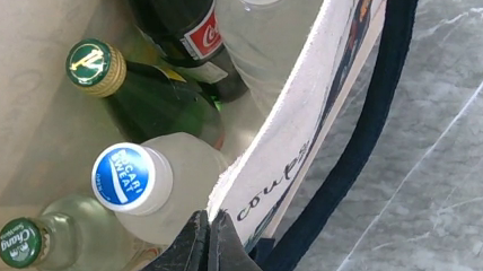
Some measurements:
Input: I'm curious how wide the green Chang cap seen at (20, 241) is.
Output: 2.6 cm
